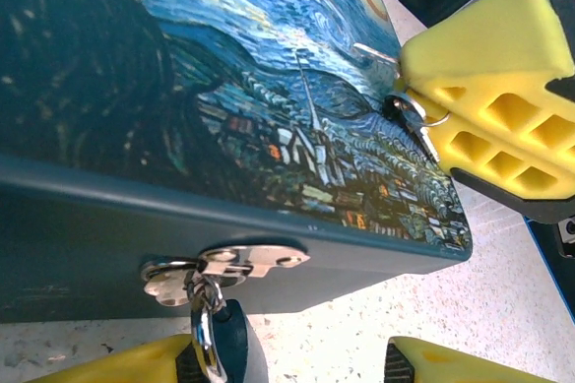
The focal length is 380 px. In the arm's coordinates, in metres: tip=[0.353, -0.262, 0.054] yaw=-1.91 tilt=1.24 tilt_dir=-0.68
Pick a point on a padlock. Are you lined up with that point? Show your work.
Padlock: at (236, 363)
Spot straight below the gripper: (269, 362)
Error right in the image: about -0.014 m
Error up in the image: about -0.004 m
Image right, in the arm's axes = (cos(yaw), sin(yaw)) = (cos(-1.91), sin(-1.91)) = (-0.333, -0.943)
Image up, in the arm's axes = (-sin(yaw), cos(yaw)) = (0.943, -0.333)
Move = error right * image right + error up * image up = -0.014 * (-0.333, -0.943) + (-0.004) * (0.943, -0.333) = (0.001, 0.015) m
Target = tip + move = (0.353, -0.262) + (0.001, 0.015) = (0.354, -0.247) m
Distance to move = sqrt(0.001^2 + 0.015^2) = 0.015 m
Lined up (within 0.02 m)? 0.015 < 0.02, so yes
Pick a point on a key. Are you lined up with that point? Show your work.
Key: at (406, 107)
Spot straight below the gripper: (269, 362)
Error right in the image: about 0.006 m
Error up in the image: about 0.062 m
Image right, in the arm's axes = (cos(yaw), sin(yaw)) = (cos(-1.91), sin(-1.91)) = (-0.333, -0.943)
Image up, in the arm's axes = (-sin(yaw), cos(yaw)) = (0.943, -0.333)
Move = error right * image right + error up * image up = 0.006 * (-0.333, -0.943) + 0.062 * (0.943, -0.333) = (0.056, -0.026) m
Target = tip + move = (0.353, -0.262) + (0.056, -0.026) = (0.409, -0.288) m
Distance to move = sqrt(0.056^2 + (-0.026)^2) = 0.062 m
Lined up (within 0.02 m)? 0.062 >= 0.02, so no
